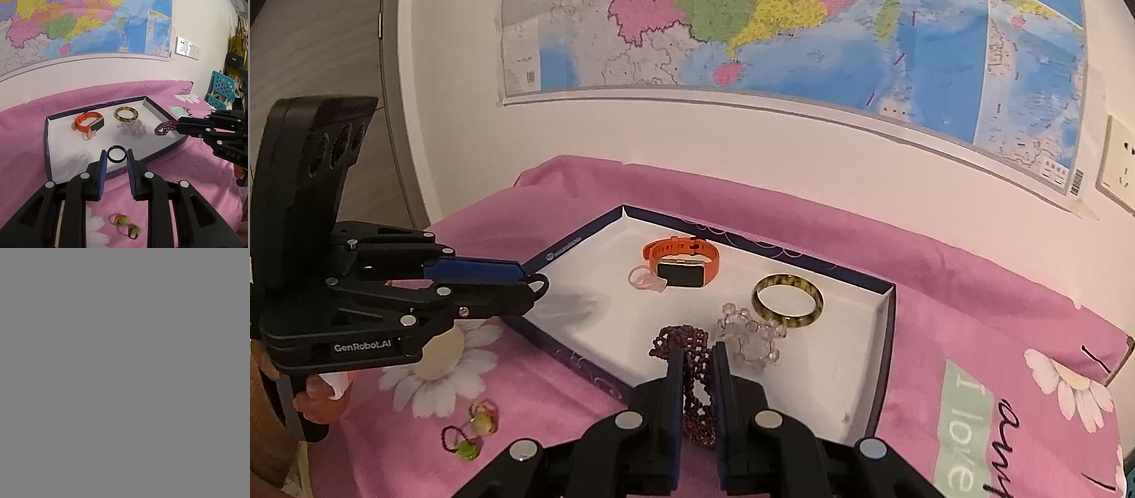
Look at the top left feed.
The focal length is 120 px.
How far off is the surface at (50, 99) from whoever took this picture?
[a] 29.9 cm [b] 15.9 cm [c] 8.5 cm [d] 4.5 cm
a
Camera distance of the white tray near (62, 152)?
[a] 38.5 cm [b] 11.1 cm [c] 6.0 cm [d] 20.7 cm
d
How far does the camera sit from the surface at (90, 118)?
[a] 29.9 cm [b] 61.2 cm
a
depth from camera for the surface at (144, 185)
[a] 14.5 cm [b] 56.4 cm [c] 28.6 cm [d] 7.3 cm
d
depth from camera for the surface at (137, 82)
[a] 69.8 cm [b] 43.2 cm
b
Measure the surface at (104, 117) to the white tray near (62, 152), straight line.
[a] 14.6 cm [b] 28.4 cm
a
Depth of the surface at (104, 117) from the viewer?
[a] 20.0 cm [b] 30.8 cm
b
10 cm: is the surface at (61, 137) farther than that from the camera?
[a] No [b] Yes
b
